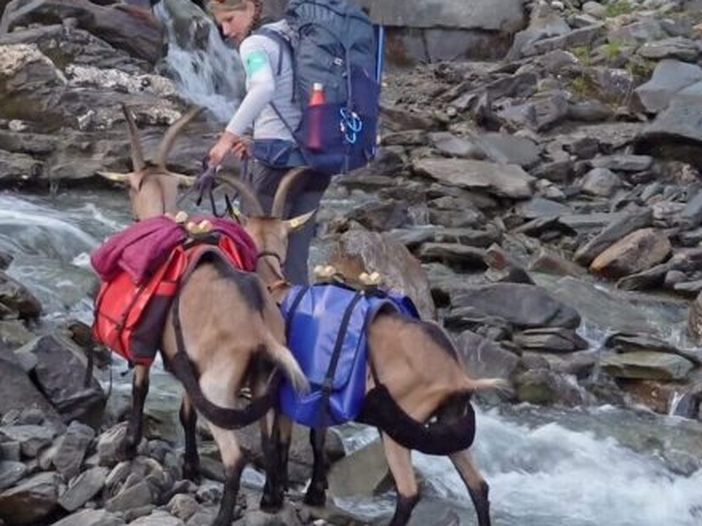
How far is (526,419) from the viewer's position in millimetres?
9722

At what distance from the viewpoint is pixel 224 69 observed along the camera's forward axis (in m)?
18.2

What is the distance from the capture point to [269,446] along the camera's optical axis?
689 cm

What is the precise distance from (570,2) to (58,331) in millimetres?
14171

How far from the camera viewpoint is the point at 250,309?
6343mm

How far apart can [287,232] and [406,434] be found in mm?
1600

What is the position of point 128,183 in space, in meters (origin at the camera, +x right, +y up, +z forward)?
(-1.18, 0.43, 7.67)

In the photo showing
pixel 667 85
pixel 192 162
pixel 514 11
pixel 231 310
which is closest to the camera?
pixel 231 310

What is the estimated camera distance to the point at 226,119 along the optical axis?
1669 centimetres

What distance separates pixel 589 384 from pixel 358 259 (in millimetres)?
2023

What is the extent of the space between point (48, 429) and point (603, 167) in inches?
378

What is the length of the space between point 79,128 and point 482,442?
681 centimetres

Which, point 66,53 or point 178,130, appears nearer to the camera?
point 178,130

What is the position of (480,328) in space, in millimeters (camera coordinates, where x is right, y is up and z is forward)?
(977, -494, 10916)

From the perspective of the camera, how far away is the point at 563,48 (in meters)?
19.5

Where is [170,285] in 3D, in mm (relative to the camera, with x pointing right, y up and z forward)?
(-833, -103, 6644)

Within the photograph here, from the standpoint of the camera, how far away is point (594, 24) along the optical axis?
20.3 meters

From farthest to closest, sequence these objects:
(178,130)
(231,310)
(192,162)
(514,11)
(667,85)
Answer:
(514,11)
(667,85)
(192,162)
(178,130)
(231,310)

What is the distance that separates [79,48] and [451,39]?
22.6 ft

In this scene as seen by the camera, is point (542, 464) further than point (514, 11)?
No

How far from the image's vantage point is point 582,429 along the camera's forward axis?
9675mm

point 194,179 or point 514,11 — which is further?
point 514,11

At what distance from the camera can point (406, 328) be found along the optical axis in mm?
6443
